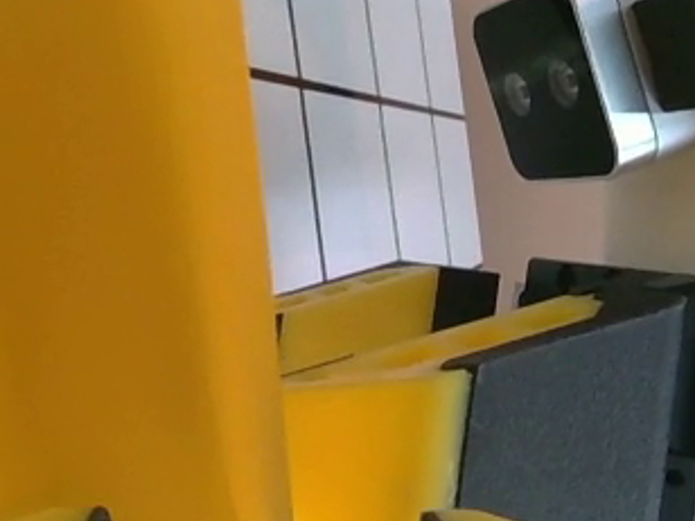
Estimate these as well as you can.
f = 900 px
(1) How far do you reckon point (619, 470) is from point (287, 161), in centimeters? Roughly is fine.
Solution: approximately 21 cm
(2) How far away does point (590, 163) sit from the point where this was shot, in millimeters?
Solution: approximately 186 mm
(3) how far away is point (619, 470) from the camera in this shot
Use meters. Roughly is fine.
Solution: approximately 0.14 m
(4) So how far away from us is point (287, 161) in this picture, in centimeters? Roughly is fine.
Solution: approximately 32 cm
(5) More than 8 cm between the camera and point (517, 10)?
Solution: yes
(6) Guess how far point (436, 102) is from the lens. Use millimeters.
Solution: approximately 548 mm
